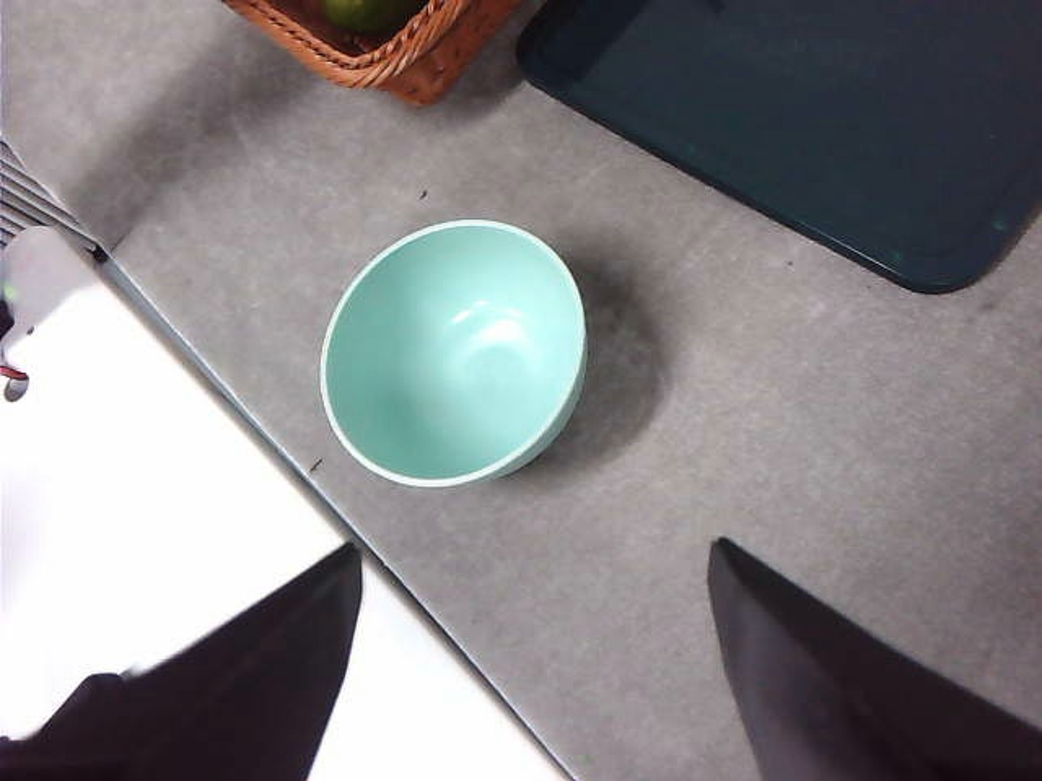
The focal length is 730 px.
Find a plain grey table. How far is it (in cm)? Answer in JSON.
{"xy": [767, 490], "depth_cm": 30.5}
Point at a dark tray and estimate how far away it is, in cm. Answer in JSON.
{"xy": [845, 114], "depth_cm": 33.9}
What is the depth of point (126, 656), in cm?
37.2
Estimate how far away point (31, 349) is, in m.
0.460
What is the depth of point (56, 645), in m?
0.387
